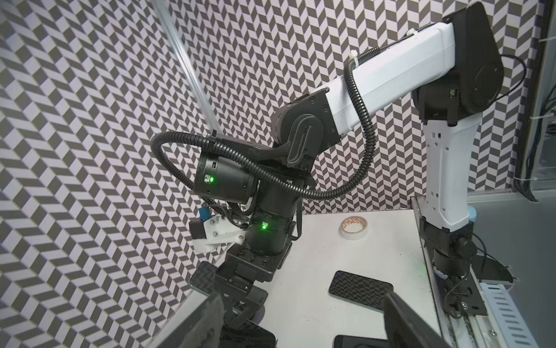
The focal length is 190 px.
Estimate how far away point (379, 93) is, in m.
0.226
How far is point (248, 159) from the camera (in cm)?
21.1
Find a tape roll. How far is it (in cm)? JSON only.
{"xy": [354, 226], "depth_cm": 65.2}
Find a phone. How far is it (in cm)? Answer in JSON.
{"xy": [363, 290], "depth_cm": 46.7}
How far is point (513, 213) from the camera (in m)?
0.523
